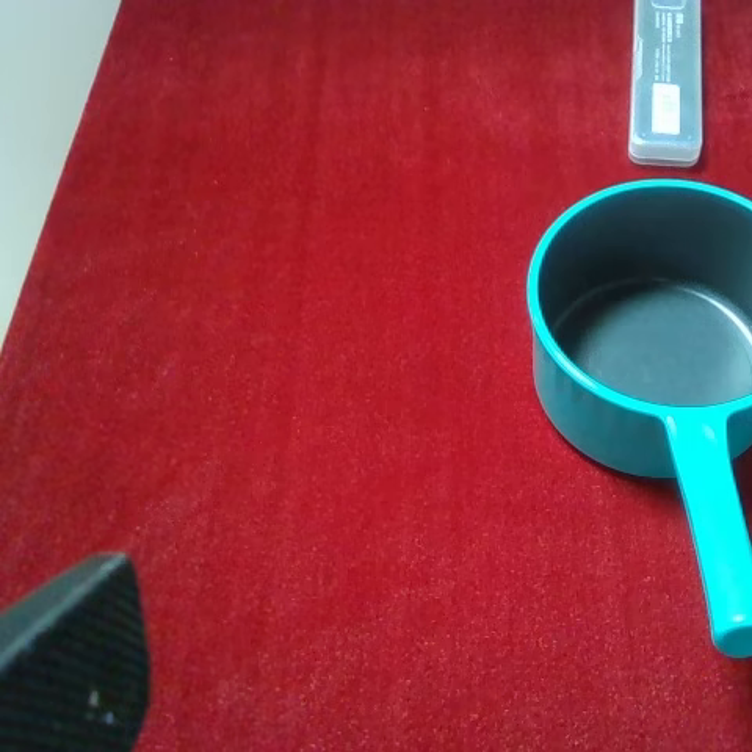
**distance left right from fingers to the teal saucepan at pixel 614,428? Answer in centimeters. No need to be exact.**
Should be 4cm to the right.

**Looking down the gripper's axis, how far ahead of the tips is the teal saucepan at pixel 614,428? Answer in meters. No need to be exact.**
Roughly 0.22m.

